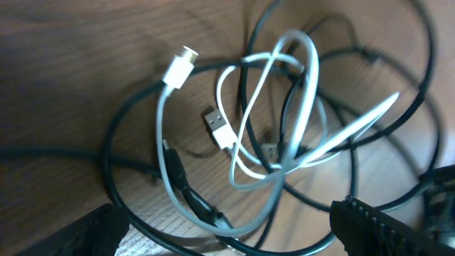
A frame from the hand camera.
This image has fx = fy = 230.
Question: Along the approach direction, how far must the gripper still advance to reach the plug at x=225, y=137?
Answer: Roughly 7 cm ahead of the tips.

